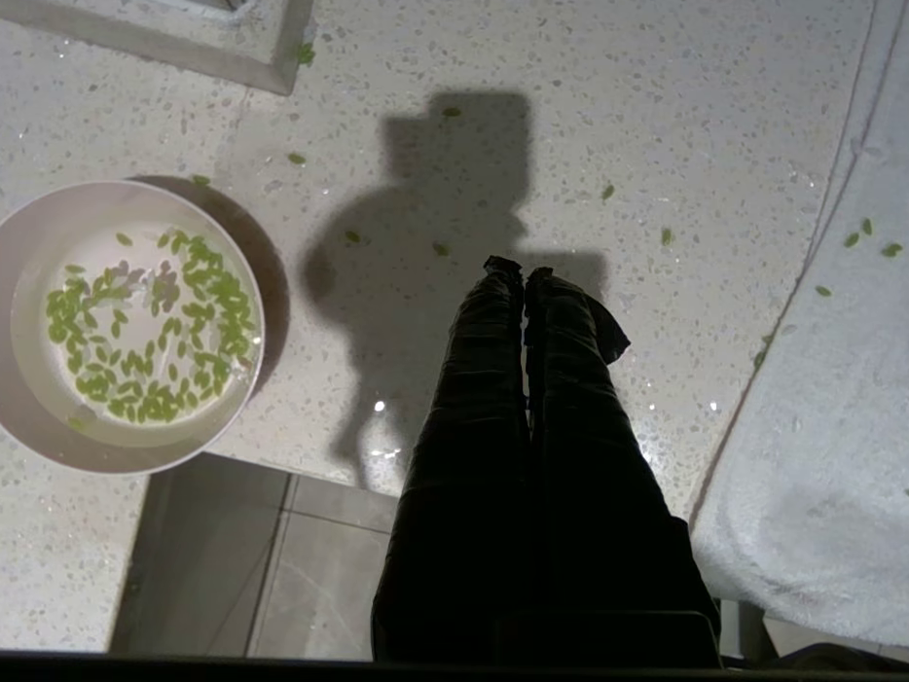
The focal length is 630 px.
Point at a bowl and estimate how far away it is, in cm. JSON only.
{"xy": [111, 323], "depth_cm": 30.1}
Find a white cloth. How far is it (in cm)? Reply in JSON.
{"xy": [881, 408], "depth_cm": 33.4}
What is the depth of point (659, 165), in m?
0.337
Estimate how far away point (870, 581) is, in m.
0.339
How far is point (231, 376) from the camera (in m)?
0.305
